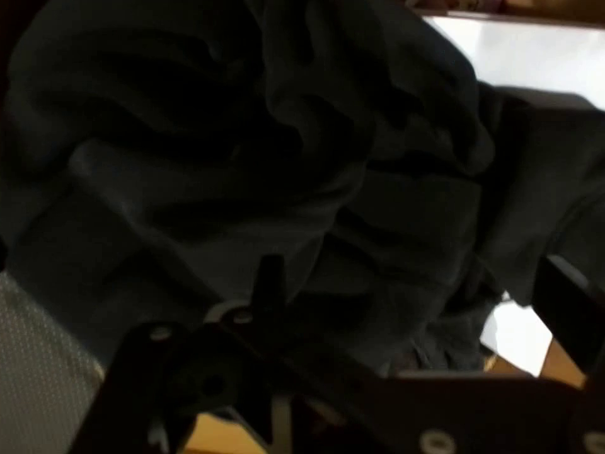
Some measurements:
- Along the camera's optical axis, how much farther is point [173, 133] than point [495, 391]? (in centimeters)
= 16.0
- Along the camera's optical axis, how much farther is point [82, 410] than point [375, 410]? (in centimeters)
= 156.4
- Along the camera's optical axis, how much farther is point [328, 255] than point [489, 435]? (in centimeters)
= 17.0
